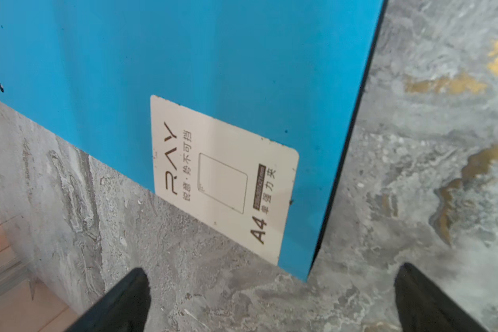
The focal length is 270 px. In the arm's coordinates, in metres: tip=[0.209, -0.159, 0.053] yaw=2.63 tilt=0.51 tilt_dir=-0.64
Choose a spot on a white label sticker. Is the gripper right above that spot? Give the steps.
White label sticker: pixel (224, 172)
Spot straight below the gripper: (296, 235)
Offset right in the picture ~ -0.038 m
Offset up in the picture ~ 0.018 m
Picture right, in the arm's axes = (cos(yaw), sin(yaw)) = (cos(2.63), sin(2.63)) = (-0.872, 0.490)
Picture up, in the arm's axes = (-sin(yaw), cos(yaw)) = (-0.490, -0.872)
Move = offset right * picture right + offset up * picture up = -0.038 * (-0.872, 0.490) + 0.018 * (-0.490, -0.872) = (0.024, -0.034) m
Goal = tip + move = (0.209, -0.159) + (0.024, -0.034) = (0.233, -0.193) m
Length of the move = sqrt(0.024**2 + (-0.034)**2) = 0.042 m
Lined up (within 0.02 m)? 0.042 >= 0.02, so no
